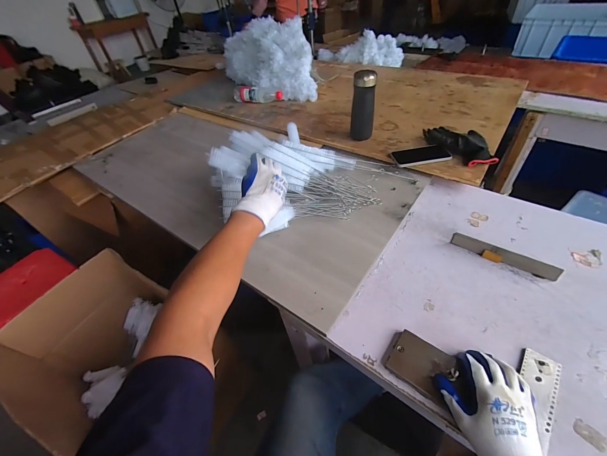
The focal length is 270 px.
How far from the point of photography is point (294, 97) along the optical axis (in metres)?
1.212

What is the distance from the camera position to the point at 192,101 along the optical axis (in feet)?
4.463

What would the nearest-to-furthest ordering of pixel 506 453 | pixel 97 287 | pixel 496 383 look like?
pixel 506 453 → pixel 496 383 → pixel 97 287

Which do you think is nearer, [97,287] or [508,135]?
[97,287]

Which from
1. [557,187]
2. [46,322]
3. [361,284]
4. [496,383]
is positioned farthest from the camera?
[557,187]

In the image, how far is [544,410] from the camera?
1.341 feet

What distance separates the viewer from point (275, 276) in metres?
0.612

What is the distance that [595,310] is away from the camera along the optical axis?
19.98 inches

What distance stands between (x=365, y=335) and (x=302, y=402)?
0.179m

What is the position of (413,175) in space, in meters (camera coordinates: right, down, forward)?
(0.323, -0.153, 0.799)

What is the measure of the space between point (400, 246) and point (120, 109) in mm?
1478

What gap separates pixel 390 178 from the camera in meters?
0.805

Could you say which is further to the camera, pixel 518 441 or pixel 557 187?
pixel 557 187

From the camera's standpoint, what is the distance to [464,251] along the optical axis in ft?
2.055

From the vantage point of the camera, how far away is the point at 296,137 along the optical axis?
87.4 centimetres

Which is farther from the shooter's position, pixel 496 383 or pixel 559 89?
pixel 559 89

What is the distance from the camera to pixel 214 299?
32.7 cm

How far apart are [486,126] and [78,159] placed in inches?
59.49

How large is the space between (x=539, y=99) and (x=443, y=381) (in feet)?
4.009

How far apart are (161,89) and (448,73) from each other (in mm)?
1557

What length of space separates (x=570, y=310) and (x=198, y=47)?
2.708m

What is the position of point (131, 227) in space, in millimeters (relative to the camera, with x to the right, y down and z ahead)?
(-802, -2, 1268)

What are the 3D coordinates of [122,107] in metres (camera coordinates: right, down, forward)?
(-0.906, -0.601, 1.360)
